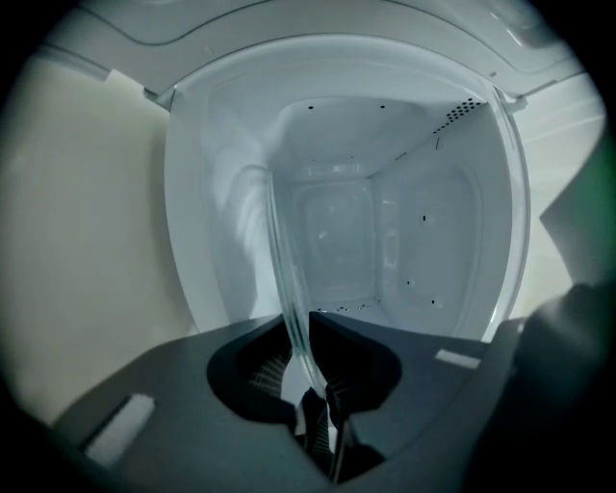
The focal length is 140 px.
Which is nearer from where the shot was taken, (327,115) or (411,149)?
(327,115)

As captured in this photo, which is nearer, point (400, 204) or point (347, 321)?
point (347, 321)

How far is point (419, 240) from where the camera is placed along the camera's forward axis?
0.178m

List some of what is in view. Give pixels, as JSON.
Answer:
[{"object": "turntable plate", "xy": [286, 280]}]

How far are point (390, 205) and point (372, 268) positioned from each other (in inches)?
5.48

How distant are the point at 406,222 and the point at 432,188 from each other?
0.077 m

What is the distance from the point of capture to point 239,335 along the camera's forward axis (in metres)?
0.064

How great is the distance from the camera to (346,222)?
0.296m

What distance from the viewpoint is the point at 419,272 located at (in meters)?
0.182

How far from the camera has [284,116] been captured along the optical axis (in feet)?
0.308

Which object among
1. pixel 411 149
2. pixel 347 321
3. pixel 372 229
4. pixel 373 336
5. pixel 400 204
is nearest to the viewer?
pixel 373 336

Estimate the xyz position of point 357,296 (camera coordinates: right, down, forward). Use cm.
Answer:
(11.9, 12.1, 31.1)

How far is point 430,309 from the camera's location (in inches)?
5.95

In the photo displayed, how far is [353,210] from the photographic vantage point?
28.9cm

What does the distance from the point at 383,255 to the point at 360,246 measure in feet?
0.168

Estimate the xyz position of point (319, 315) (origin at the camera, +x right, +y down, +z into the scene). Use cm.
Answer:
(0.9, 4.9, 9.3)

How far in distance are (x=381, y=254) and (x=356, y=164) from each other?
180 millimetres

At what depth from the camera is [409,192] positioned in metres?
0.176
